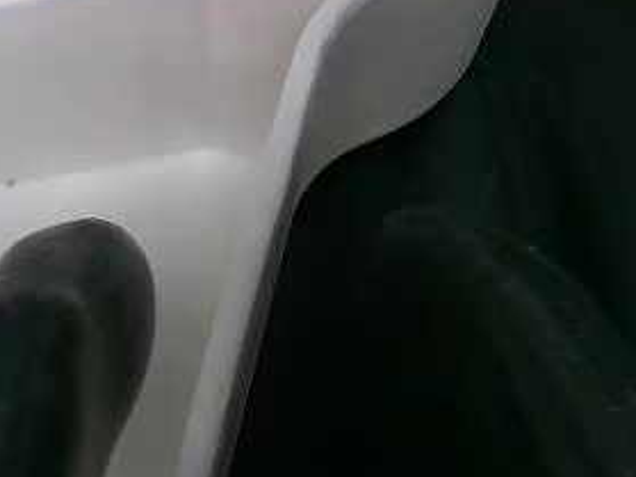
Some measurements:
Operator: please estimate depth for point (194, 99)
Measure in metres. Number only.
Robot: 0.115
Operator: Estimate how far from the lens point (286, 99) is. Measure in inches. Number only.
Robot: 3.4
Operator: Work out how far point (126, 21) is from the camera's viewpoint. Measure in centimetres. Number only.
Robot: 9.9
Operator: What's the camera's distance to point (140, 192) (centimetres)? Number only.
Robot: 12.4
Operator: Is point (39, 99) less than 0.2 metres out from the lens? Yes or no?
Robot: Yes.
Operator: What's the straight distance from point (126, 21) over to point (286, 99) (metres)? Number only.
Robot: 0.025
